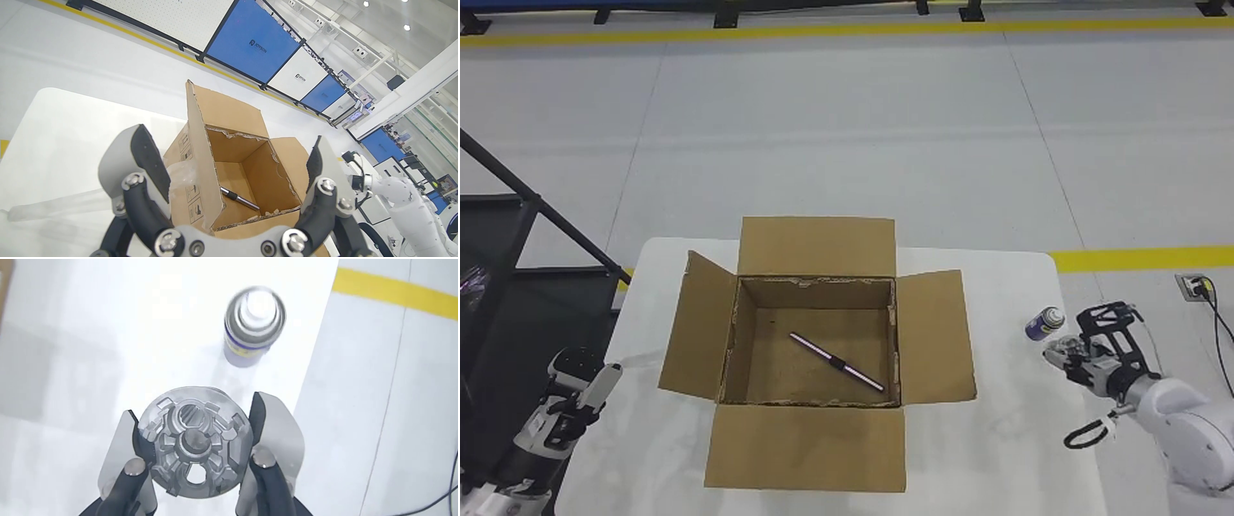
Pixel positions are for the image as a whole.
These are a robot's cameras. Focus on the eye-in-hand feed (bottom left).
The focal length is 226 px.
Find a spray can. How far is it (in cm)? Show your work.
Position in the image: (254, 328)
Opposite edges: (230, 301), (275, 341)
Apparent span = √((275 - 230)² + (341 - 301)²) = 60 px
True span ≈ 4.3 cm
Depth = focal length · true span / apparent span = 226 · 4.3 / 60 = 16.2 cm
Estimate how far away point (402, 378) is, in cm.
73.8
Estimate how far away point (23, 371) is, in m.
0.278
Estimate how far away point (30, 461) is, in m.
0.282
